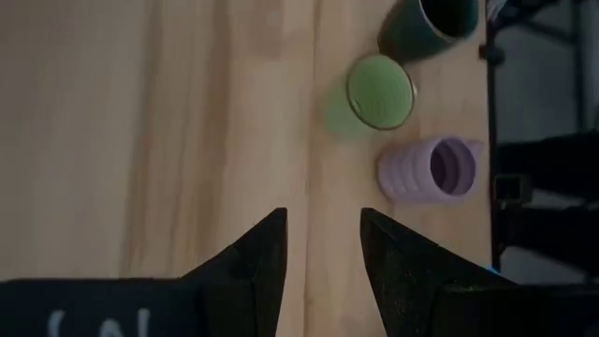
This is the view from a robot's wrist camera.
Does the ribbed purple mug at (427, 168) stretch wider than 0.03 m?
Yep
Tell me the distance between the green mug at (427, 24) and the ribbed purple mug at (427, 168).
0.171 m
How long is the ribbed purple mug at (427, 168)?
0.120 m
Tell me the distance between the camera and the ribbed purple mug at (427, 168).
0.348 m
